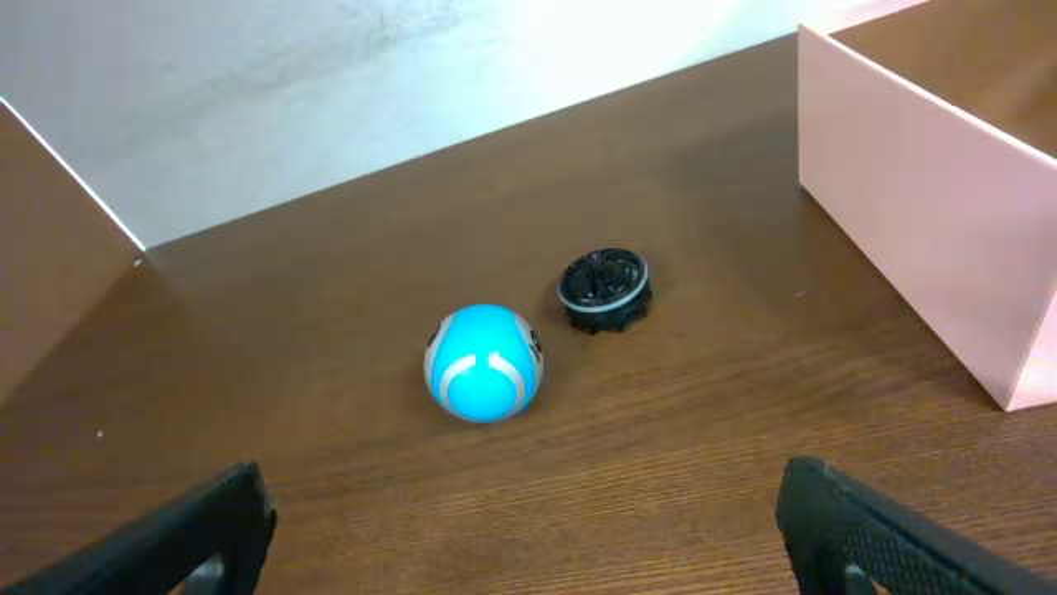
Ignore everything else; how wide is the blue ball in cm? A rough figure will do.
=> 6cm
